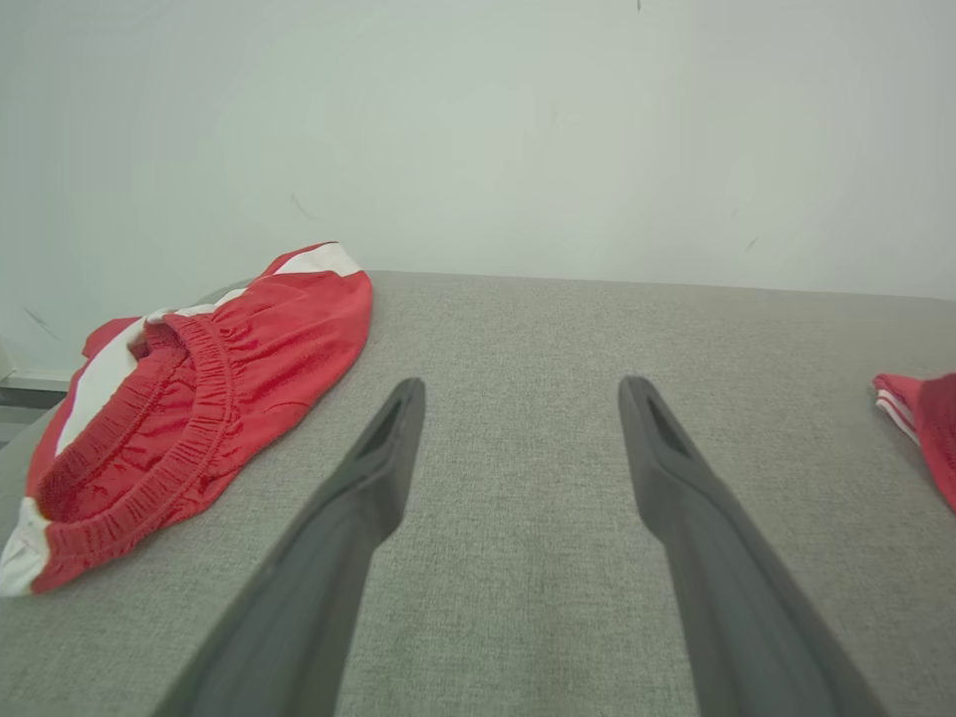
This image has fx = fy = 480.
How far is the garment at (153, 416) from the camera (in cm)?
28.1
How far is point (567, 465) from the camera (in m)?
0.243
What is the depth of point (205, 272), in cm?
65.1
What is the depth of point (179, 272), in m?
0.652
